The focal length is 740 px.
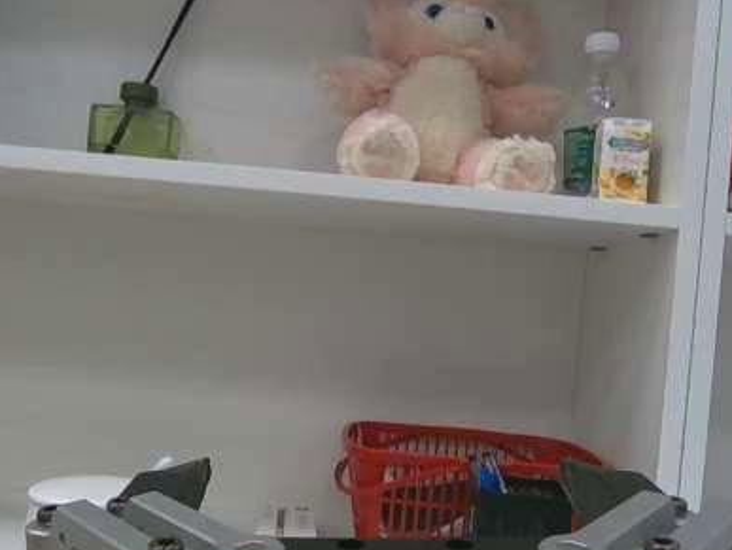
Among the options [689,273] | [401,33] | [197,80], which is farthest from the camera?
[197,80]

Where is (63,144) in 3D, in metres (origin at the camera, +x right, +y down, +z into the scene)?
(-0.338, -0.145, 0.819)

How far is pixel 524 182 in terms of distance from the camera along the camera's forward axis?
2.069ft

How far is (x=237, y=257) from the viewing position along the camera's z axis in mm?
813

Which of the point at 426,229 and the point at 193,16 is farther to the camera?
the point at 193,16

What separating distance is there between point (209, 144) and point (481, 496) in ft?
1.60

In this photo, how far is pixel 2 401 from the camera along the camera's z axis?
80.3 centimetres

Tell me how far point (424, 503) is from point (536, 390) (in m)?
0.23

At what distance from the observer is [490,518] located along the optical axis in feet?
1.80

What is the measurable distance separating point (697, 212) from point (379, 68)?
1.064ft

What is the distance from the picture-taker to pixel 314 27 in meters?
0.83

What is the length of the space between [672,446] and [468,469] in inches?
6.43

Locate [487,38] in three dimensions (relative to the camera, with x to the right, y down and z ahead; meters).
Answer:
(0.118, -0.231, 0.733)

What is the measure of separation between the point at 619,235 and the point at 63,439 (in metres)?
0.62

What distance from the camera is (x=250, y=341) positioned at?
0.81m

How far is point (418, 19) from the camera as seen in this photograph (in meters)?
0.74

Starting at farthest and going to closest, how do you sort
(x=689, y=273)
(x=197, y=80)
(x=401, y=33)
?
1. (x=197, y=80)
2. (x=401, y=33)
3. (x=689, y=273)

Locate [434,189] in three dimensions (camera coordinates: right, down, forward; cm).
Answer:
(5.3, -6.7, 58.9)

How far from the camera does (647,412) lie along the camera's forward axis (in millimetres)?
612

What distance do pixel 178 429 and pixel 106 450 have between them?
0.08 m

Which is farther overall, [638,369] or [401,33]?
[401,33]

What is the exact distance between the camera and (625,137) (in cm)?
63.5

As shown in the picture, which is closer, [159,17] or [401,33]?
[401,33]
